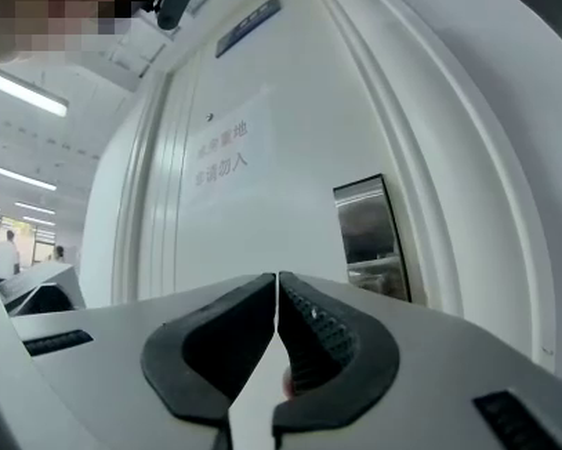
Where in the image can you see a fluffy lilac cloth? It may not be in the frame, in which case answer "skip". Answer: skip
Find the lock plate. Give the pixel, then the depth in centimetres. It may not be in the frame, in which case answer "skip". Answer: (370,229), 25 cm
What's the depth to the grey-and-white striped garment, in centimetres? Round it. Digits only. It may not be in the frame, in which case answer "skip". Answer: skip
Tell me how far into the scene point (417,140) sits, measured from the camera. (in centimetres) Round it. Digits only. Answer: 19
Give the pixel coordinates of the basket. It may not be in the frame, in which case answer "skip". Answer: skip
